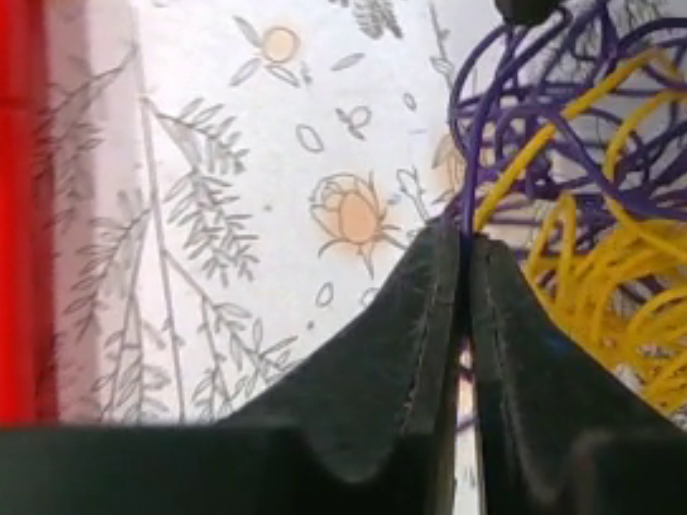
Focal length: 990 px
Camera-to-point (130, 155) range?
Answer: 10 inches.
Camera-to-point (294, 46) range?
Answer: 10 inches.
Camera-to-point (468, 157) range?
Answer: 9 inches.
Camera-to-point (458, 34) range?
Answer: 10 inches.
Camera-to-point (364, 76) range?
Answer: 10 inches.
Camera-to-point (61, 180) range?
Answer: 11 inches.
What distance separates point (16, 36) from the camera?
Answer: 10 inches.
